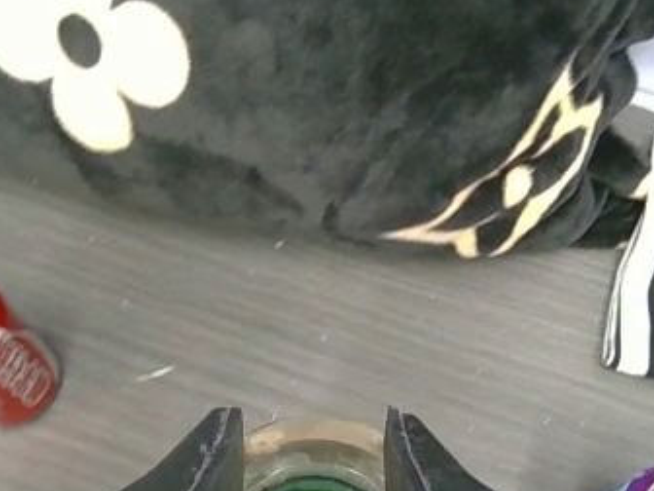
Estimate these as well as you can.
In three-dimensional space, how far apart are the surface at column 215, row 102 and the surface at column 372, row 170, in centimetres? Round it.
Roughly 9 centimetres in a straight line.

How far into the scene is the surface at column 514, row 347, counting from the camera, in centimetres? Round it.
I'd estimate 51 centimetres.

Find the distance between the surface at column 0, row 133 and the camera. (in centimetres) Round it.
Estimated at 43 centimetres.

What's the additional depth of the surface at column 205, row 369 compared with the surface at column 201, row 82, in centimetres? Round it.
Looks like 13 centimetres.

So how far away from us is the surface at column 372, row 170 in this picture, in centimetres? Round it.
It's roughly 40 centimetres from the lens.

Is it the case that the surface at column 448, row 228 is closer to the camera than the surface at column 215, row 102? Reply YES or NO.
NO

